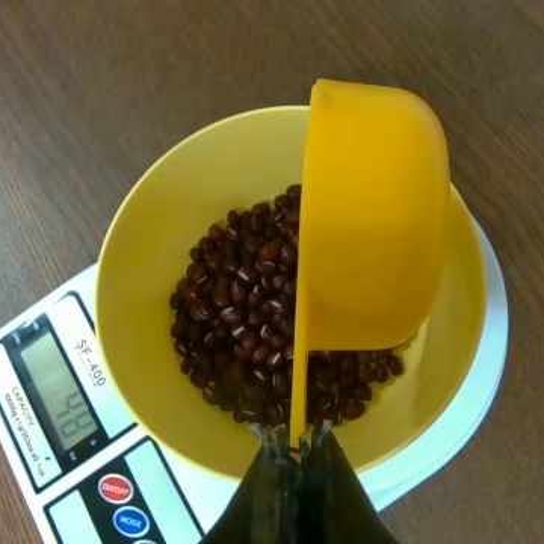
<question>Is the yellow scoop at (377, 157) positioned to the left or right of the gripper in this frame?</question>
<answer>right</answer>
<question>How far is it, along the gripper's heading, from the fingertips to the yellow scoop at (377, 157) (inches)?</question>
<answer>1.6 in</answer>
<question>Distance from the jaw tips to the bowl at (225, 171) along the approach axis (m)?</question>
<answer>0.107 m</answer>
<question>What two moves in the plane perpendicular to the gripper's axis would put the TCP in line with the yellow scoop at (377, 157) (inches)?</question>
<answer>0.6 in to the right, 1.9 in up</answer>
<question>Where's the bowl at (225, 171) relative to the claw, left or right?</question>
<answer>left</answer>
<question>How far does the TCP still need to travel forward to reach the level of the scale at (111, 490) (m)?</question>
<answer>0.070 m</answer>
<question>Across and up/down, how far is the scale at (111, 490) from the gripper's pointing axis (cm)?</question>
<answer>8.0 cm to the left, 9.1 cm down</answer>
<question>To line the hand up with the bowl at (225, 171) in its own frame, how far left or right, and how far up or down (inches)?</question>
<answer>1.2 in to the left, 1.2 in up</answer>
